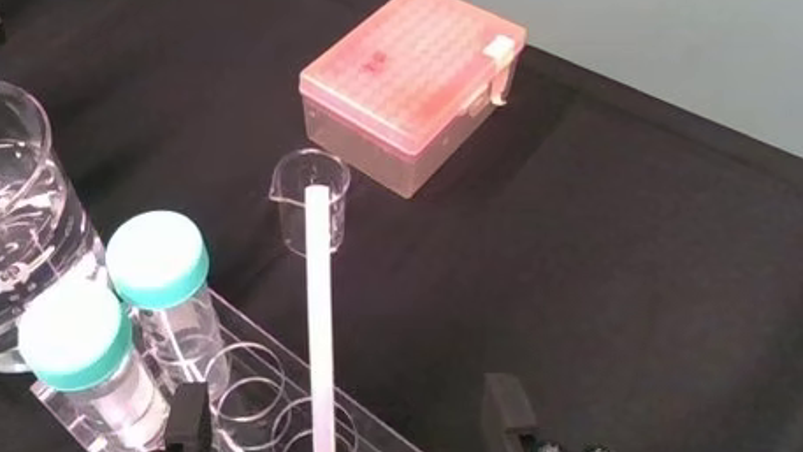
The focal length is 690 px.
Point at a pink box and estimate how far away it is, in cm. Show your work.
Position in the image: (419, 74)
Edges: (359, 25), (468, 134)
Size in pixels = √((468 - 359)² + (134 - 25)²) = 154 px
True size ≈ 9.3 cm
Depth = focal length × true size / size in pixels = 690 × 9.3 / 154 = 41.7 cm
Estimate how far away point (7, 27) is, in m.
0.531
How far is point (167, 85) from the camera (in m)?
0.478
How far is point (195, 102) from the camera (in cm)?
46.4
